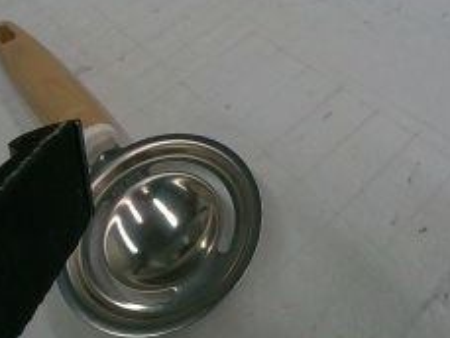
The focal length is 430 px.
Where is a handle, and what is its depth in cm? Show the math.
Location: (59, 97)
Endpoints: (32, 105), (67, 71)
Apparent span = √((67 − 32)² + (105 − 71)²) = 49 px
Real span ≈ 2.2 cm
Distance from the camera = focal length × real span / apparent span = 430 × 2.2 / 49 = 19.3 cm
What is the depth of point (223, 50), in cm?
21.7
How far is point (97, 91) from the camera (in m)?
0.21
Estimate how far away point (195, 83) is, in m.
0.20
